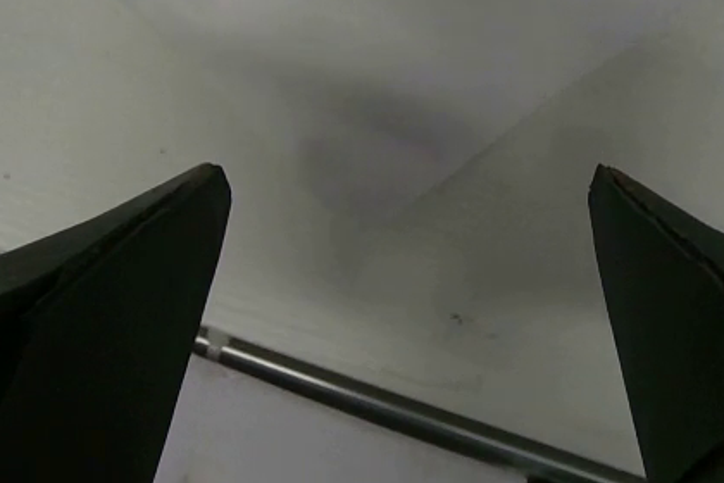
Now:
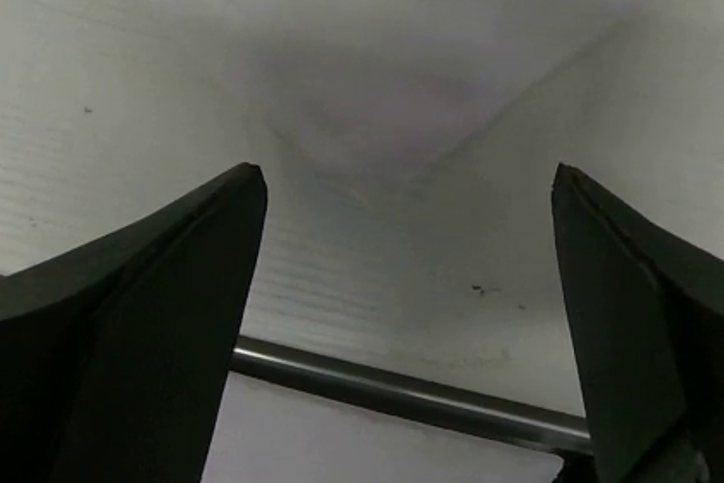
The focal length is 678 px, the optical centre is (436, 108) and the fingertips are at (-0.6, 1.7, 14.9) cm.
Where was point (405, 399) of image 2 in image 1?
[382, 411]
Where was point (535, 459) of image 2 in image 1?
[503, 479]
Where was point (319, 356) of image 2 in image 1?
[308, 365]
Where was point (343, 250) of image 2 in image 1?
[335, 273]
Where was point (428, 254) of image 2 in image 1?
[411, 283]
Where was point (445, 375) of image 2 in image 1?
[421, 393]
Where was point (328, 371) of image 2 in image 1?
[314, 379]
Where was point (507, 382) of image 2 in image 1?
[479, 405]
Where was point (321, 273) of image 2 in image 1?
[314, 291]
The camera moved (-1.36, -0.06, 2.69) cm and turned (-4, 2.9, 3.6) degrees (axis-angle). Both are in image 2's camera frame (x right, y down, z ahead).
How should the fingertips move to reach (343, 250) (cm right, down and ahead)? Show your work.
Same point in image 1: (335, 273)
Lens distortion: small
With the camera's turn undone = (335, 273) rotated by (4, -2.9, -3.6) degrees = (310, 232)
Shift in x = 310 − 343 = -33 px
Pixels from centre = 310 − 436 = -126 px
Depth = (focal length × move right − pixels from centre × move ahead) ÷ shift = (678 × (-1.36) − (-126) × 2.69) ÷ (-33) = (-922.08 − (-338.94)) ÷ (-33) = -583.14 ÷ (-33) = 17.7 cm
Right of the camera = (x − centre x) × depth ÷ focal length = (343 − 436) × 17.7 ÷ 678 = -2.4 cm
Down from the camera = (y − centre y) × depth ÷ focal length = (250 − 108) × 17.7 ÷ 678 = 3.7 cm
Offset = (right, down, depth) − fingertips = (-2.4, 3.7, 17.7) − (-0.6, 1.7, 14.9) = (-1.8, 2.0, 2.8) cm
Would the fingertips close on that exact spot? no
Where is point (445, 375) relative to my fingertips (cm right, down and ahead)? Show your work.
Same point in image 1: (421, 393)
Lens distortion: small
With the camera's turn undone = (421, 393) rotated by (4, -2.9, -3.6) degrees = (403, 341)
Shift in x = 403 − 445 = -42 px
Pixels from centre = 403 − 436 = -33 px
Depth = (focal length × move right − pixels from centre × move ahead) ÷ shift = (678 × (-1.36) − (-33) × 2.69) ÷ (-42) = (-922.08 − (-88.77)) ÷ (-42) = -833.31 ÷ (-42) = 19.8 cm
Right of the camera = (x − centre x) × depth ÷ focal length = (445 − 436) × 19.8 ÷ 678 = 0.3 cm
Down from the camera = (y − centre y) × depth ÷ focal length = (375 − 108) × 19.8 ÷ 678 = 7.8 cm
Offset = (right, down, depth) − fingertips = (0.3, 7.8, 19.8) − (-0.6, 1.7, 14.9) = (0.9, 6.1, 4.9) cm
Would the fingertips close on that exact spot? no
